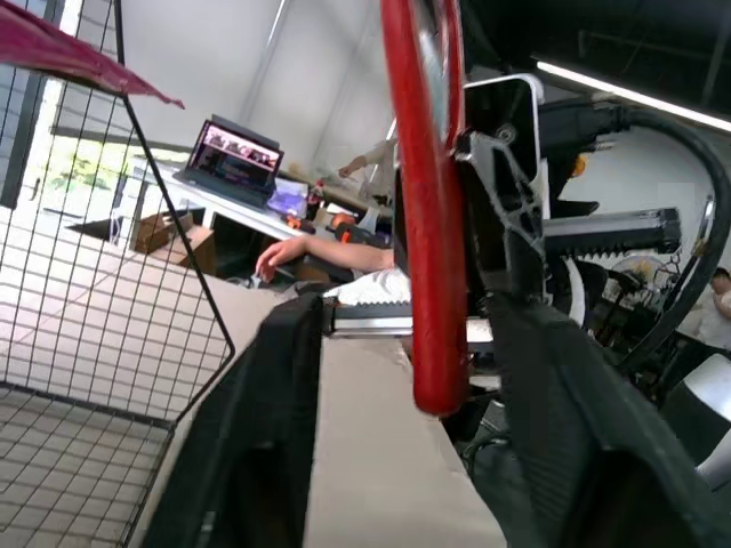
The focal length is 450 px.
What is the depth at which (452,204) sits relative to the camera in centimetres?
8.7

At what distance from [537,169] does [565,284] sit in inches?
1.66

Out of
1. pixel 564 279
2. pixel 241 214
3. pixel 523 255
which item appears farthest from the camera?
pixel 241 214

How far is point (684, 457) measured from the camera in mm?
67

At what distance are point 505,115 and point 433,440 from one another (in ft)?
1.126

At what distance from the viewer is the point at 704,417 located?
30.6 centimetres

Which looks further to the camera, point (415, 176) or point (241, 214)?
point (241, 214)

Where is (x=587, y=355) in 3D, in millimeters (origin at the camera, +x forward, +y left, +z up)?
(72, -35, -13)

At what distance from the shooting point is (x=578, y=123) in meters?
0.158

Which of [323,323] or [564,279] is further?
[564,279]

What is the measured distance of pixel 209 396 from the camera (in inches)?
2.81

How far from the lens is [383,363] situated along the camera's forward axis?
0.545 metres

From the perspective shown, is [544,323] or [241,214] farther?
[241,214]

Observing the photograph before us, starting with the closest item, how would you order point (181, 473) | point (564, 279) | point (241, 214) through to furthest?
point (181, 473), point (564, 279), point (241, 214)

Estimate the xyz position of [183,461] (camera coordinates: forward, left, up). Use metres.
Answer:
(0.065, 0.026, -0.027)

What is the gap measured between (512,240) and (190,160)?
149.5 cm

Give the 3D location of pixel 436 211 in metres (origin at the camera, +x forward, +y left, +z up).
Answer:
(0.082, -0.013, 0.012)

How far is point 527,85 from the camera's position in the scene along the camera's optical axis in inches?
6.07

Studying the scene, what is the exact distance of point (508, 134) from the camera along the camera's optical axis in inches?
6.26

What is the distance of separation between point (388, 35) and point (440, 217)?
0.033m

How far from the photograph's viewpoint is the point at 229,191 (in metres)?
1.369

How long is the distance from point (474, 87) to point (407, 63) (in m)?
0.095

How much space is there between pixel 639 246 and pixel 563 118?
0.052 m
